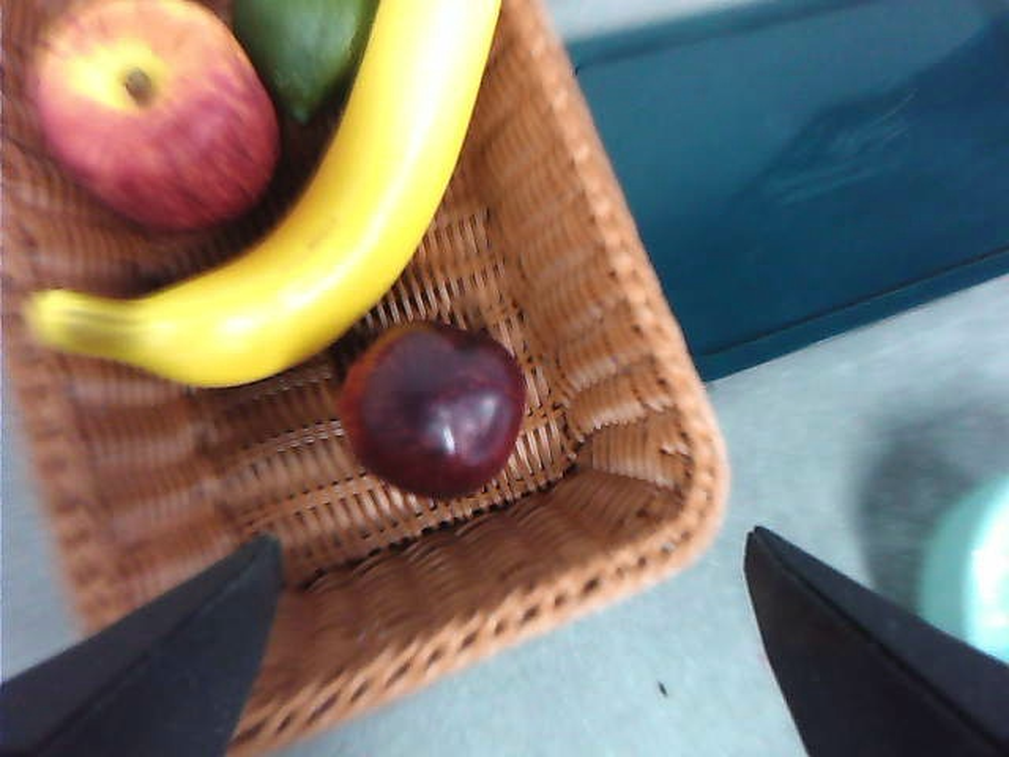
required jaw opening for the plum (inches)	2.3
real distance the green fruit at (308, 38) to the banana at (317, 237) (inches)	2.7
